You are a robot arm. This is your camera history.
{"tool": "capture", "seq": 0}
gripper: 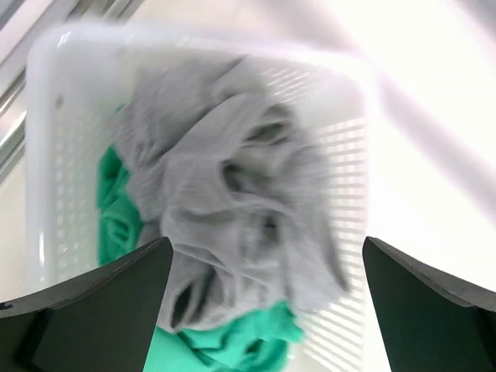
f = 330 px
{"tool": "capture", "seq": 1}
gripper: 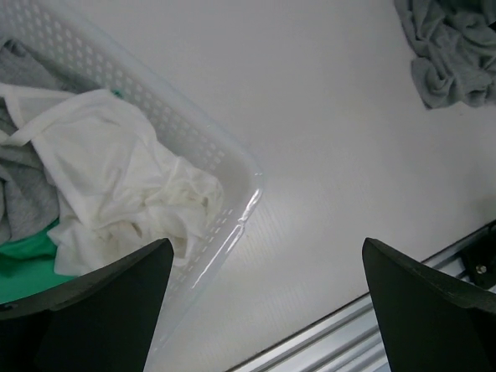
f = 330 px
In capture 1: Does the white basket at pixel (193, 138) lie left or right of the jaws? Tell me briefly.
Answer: Left, I think.
